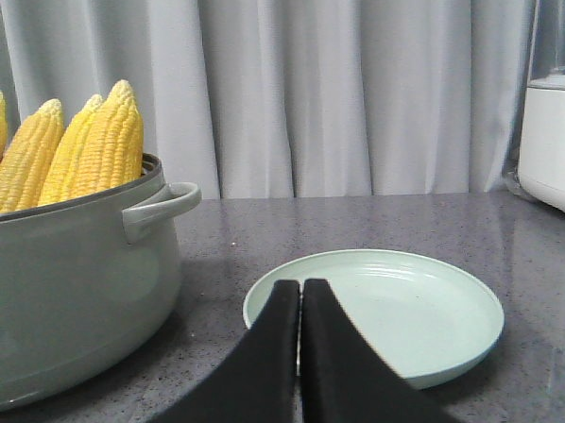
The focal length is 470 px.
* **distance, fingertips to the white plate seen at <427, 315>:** 11 in
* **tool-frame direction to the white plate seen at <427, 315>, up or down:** down
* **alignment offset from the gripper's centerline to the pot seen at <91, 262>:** left by 5 in and down by 3 in
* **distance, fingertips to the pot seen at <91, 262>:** 9 in
